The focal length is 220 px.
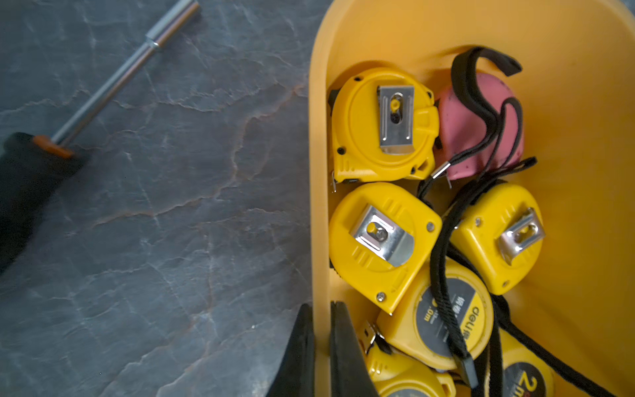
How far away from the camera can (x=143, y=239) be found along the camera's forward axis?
4.95 inches

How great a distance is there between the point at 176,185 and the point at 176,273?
0.155 feet

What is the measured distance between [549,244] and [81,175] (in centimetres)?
27.8

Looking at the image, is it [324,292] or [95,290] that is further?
[95,290]

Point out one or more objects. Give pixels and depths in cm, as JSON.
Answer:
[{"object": "tape measure", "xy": [381, 241], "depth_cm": 11.9}]

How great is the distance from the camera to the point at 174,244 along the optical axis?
0.128 meters

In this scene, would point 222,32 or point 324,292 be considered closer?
point 324,292

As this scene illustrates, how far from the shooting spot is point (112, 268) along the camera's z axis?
0.404 ft

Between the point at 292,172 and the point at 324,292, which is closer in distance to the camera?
the point at 324,292

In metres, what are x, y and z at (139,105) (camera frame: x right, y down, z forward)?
(-0.103, -0.047, 0.127)

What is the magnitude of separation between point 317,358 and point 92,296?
0.133m

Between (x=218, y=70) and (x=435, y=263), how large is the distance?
0.164 m

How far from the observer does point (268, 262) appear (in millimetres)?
136

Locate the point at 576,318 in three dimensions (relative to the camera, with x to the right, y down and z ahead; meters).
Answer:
(0.150, 0.069, 0.129)

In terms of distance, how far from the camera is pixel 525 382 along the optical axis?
0.129 meters

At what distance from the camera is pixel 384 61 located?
0.405 feet

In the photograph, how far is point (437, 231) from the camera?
123 mm

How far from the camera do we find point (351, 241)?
120 mm
